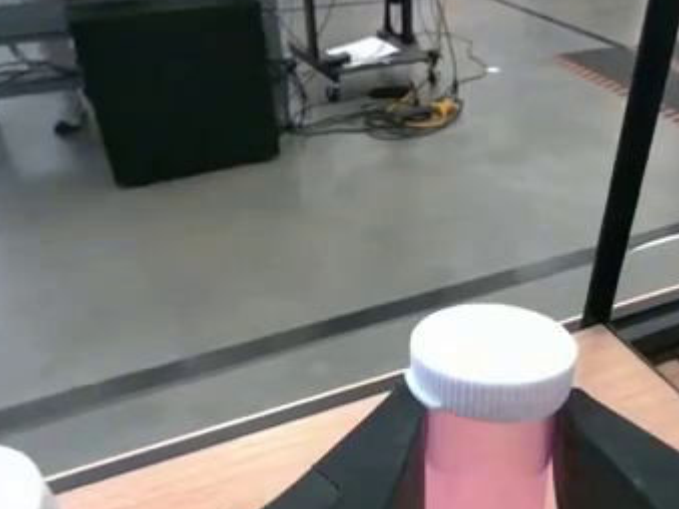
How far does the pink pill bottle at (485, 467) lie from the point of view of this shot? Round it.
0.1 m
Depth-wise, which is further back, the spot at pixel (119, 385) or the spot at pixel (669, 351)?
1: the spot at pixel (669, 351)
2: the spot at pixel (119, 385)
2
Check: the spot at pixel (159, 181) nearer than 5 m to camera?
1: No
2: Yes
2
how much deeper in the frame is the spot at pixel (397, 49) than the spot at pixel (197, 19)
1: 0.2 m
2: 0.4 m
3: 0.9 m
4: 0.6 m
3
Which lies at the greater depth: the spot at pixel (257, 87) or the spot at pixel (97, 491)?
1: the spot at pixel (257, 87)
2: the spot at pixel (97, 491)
1
